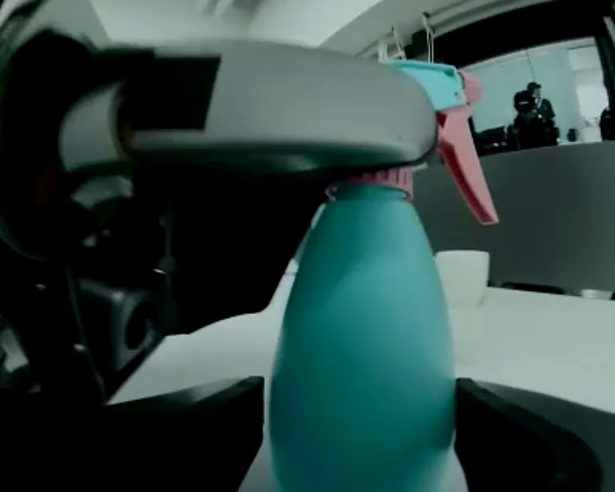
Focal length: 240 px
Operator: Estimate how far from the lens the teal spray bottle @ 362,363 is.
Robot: ~0.062 meters
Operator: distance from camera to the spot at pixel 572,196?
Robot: ~0.233 meters
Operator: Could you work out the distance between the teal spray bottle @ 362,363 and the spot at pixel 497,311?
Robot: ~0.320 meters
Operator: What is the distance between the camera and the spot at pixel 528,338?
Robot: ~0.177 meters
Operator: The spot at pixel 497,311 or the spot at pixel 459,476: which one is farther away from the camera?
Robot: the spot at pixel 497,311
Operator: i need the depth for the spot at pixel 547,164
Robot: ~0.261 meters
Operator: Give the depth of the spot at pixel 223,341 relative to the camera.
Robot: ~0.288 meters
